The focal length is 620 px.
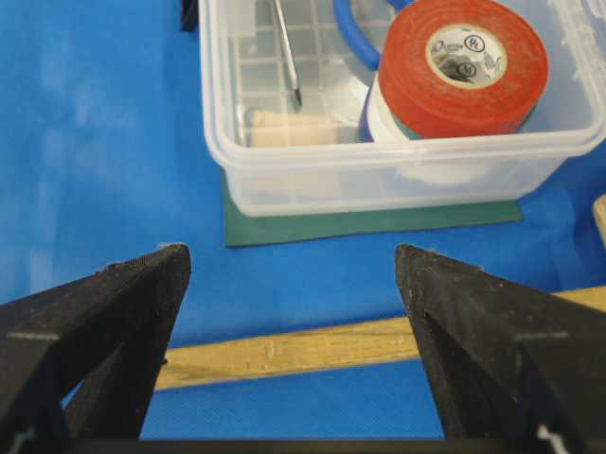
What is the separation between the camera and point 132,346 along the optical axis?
0.129 metres

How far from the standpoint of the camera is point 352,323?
311mm

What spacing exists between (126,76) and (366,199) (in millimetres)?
164

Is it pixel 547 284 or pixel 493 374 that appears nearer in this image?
pixel 493 374

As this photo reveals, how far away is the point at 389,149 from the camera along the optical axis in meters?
0.264

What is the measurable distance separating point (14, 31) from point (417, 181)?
0.262 metres

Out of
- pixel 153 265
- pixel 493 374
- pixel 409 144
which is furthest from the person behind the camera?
pixel 409 144

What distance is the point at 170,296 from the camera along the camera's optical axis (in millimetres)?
140

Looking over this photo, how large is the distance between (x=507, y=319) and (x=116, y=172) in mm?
282

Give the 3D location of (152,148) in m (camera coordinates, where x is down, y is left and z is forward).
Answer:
(-0.049, 0.082, 0.346)

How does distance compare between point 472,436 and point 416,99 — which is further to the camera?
point 416,99

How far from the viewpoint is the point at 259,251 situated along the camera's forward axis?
1.067 ft

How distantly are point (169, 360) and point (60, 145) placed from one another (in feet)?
0.479

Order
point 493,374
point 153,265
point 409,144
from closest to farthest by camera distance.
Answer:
point 493,374 → point 153,265 → point 409,144

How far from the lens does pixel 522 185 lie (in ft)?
1.059

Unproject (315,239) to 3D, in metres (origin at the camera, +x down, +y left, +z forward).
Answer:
(0.002, -0.009, 0.328)

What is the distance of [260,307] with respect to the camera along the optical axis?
12.28 inches

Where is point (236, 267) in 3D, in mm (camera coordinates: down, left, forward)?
(16, 33, 321)

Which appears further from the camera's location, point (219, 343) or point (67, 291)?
point (219, 343)

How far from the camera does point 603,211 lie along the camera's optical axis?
32.0 centimetres

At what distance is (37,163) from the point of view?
34.0 centimetres

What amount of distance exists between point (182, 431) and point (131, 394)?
17.7cm

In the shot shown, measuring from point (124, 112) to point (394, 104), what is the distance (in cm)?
16.1
